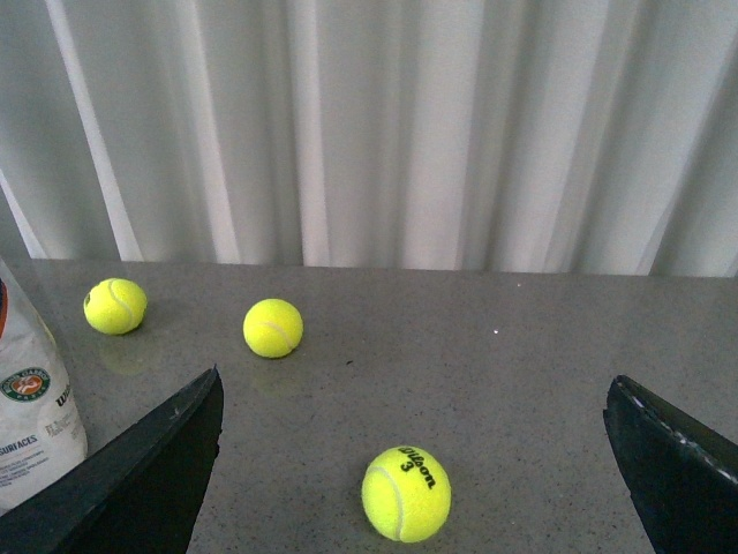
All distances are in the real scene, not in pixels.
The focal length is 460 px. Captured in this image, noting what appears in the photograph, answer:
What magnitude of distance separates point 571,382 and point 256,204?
19.11 inches

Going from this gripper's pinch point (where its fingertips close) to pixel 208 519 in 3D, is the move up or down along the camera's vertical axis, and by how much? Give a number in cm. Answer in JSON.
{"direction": "down", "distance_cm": 16.7}

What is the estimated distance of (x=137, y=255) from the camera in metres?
0.717

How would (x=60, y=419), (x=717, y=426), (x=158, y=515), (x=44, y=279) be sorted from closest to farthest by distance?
(x=158, y=515) → (x=60, y=419) → (x=717, y=426) → (x=44, y=279)

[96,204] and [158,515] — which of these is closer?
[158,515]

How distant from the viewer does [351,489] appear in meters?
0.388

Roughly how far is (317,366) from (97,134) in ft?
1.406

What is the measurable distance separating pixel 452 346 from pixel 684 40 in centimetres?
47.0

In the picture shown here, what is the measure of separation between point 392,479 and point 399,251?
45.2 centimetres

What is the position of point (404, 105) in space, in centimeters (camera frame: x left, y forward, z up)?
(-4.6, 61.0, 23.6)

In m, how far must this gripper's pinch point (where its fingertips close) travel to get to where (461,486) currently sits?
0.338

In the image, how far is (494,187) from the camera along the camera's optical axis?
2.238ft

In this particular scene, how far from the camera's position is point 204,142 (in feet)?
2.041

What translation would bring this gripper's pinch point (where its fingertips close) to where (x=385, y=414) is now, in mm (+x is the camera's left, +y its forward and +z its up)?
(-8, 360, -110)

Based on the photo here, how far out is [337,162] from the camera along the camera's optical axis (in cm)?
63.2

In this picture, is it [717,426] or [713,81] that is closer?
[717,426]

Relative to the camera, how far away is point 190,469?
85 millimetres

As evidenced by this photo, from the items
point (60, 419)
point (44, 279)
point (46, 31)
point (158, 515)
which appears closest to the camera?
point (158, 515)

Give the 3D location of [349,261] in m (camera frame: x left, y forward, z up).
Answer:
(0.031, 0.729, 0.033)

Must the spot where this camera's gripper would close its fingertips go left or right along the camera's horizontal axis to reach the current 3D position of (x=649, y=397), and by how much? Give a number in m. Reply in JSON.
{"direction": "right", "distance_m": 0.047}

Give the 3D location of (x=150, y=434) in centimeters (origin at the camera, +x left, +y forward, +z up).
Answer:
(3.7, 7.7, -2.6)

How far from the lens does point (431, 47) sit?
563 mm

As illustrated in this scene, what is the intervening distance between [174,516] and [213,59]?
0.595 m

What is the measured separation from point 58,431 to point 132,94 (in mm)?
450

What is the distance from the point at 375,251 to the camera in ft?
2.409

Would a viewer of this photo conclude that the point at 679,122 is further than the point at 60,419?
Yes

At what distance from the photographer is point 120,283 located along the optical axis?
1.809 feet
